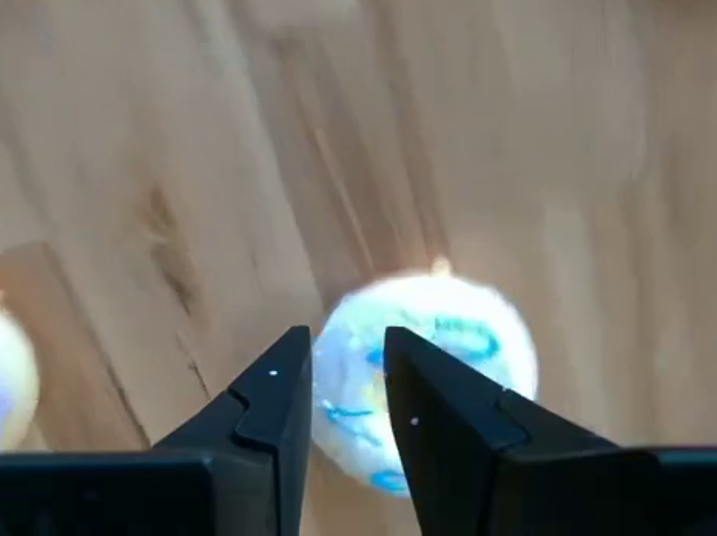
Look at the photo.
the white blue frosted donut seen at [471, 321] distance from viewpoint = 0.168 m
